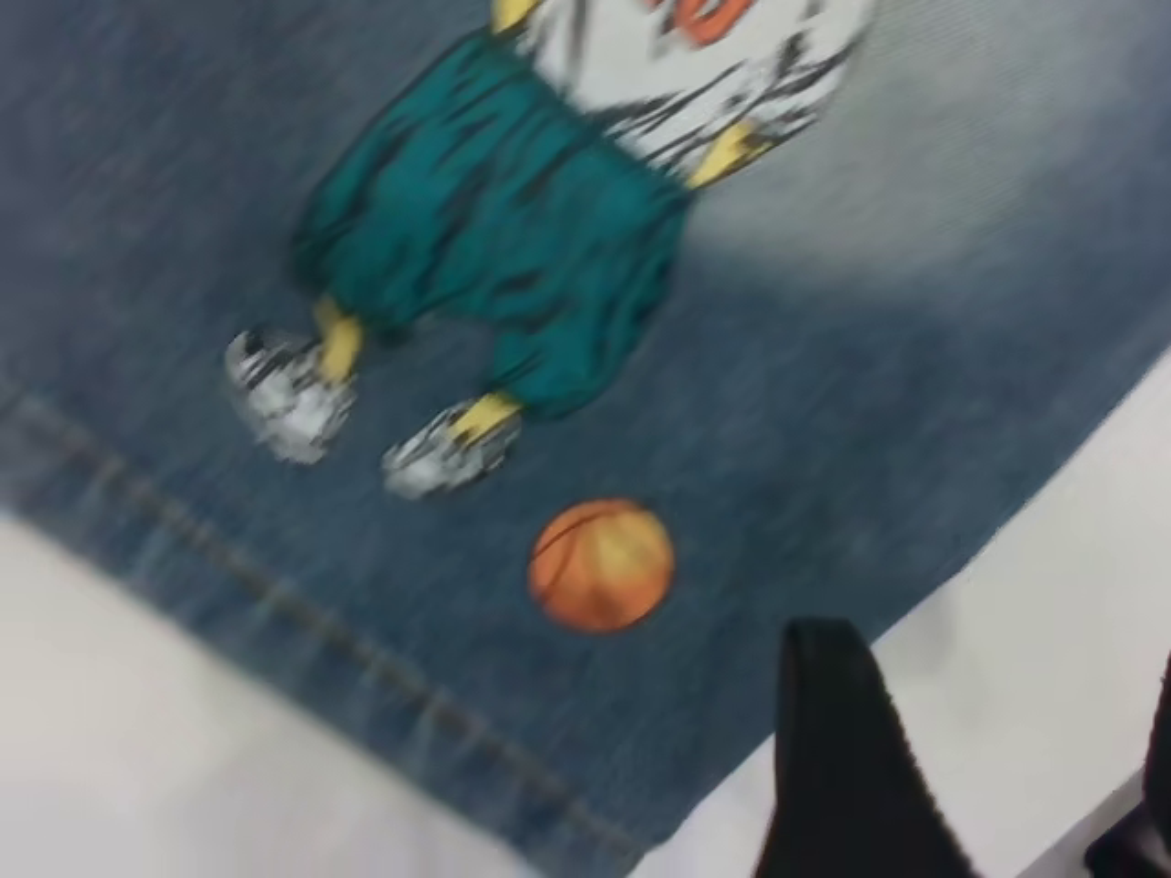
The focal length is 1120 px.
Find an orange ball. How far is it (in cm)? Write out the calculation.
Position in the image: (604, 556)
Edge pixels: (529, 566), (674, 566)
Apparent size = 674 - 529 = 145 px
Physical size ≈ 3.0 cm
Depth = focal length × physical size / apparent size = 1120 × 3.0 / 145 = 23.2 cm
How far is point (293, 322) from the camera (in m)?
0.205
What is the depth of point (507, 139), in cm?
20.5
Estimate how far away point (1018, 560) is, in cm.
24.5
